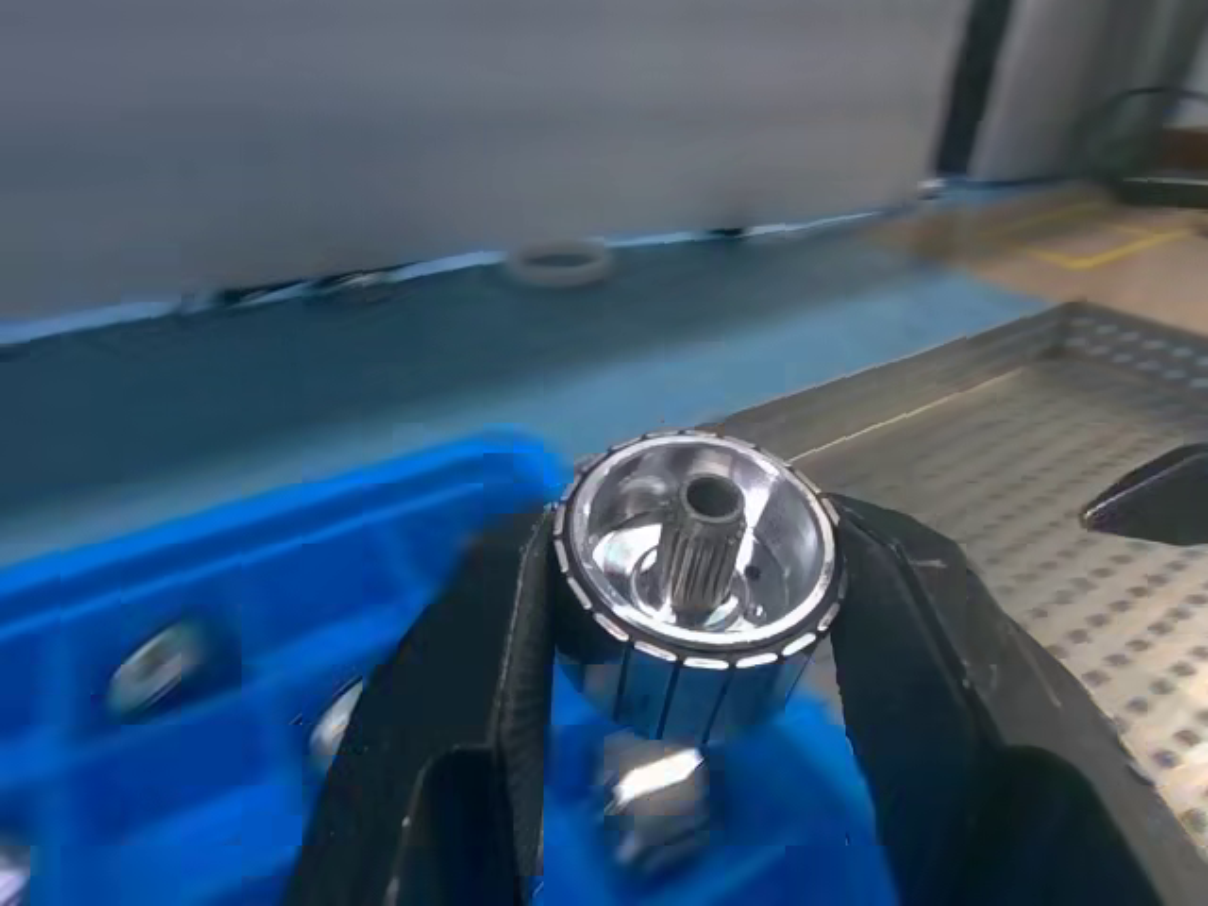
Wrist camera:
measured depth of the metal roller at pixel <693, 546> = 3.6 inches
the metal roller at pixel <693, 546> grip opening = 1.4 inches
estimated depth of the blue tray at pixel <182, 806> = 7.5 inches
